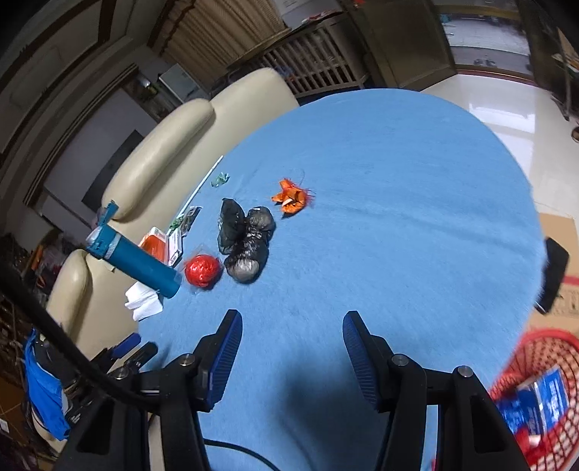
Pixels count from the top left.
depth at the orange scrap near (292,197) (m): 0.364
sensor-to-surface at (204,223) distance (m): 0.547
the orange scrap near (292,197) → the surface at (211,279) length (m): 0.188
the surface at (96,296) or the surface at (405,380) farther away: surface at (96,296)
